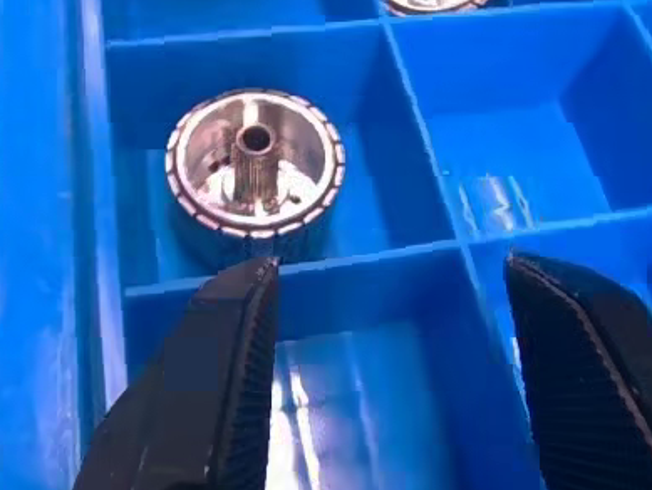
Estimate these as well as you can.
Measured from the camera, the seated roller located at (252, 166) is 5.0 inches away.
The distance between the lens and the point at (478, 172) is 6.5 inches.
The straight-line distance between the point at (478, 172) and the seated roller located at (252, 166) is 2.6 inches.
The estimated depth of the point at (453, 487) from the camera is 5.3 inches.
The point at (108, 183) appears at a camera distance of 4.0 inches.
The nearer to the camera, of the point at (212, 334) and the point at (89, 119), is the point at (212, 334).
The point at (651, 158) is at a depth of 5.8 inches.
